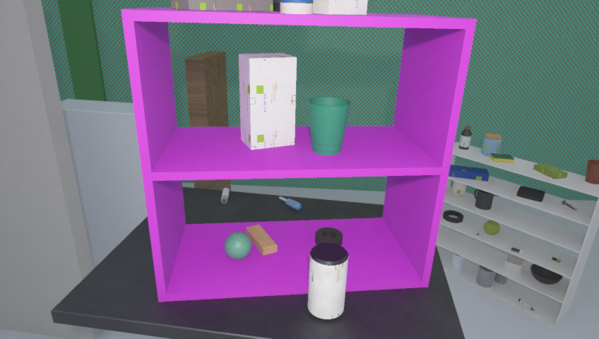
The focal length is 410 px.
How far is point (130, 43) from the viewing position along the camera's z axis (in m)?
0.57

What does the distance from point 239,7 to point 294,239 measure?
1.656 ft

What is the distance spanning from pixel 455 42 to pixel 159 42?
0.51 meters

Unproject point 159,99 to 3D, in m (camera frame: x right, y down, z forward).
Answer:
(-0.247, -0.122, 0.717)

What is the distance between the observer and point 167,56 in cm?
79.9

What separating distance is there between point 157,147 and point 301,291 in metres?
0.38

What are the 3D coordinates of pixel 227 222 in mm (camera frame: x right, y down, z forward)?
(-180, 132, 1023)

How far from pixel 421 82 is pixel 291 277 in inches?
17.95

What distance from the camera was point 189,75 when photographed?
7.494 feet

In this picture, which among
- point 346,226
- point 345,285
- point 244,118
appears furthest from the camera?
point 346,226

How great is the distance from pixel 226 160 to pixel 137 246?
1.193 ft

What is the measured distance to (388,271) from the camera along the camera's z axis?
82.8 centimetres

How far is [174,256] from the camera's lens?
2.711ft

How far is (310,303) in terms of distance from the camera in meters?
0.72

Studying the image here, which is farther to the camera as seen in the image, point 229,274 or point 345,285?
point 229,274

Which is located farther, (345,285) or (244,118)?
(244,118)

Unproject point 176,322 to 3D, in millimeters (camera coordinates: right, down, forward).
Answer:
(-211, 263, 701)

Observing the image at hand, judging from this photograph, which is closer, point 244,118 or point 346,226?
point 244,118

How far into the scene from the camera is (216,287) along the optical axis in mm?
766

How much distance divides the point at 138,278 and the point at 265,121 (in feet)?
1.32

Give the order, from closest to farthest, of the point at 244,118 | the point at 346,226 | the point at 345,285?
1. the point at 345,285
2. the point at 244,118
3. the point at 346,226

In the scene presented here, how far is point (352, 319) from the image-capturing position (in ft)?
2.36

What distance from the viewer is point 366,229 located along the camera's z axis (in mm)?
979
